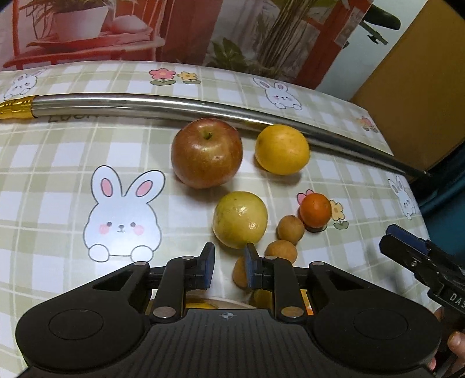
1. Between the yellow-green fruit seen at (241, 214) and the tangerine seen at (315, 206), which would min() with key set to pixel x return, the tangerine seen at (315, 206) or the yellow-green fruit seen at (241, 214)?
The yellow-green fruit.
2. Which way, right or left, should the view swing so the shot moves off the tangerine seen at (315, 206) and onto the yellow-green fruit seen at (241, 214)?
Left.
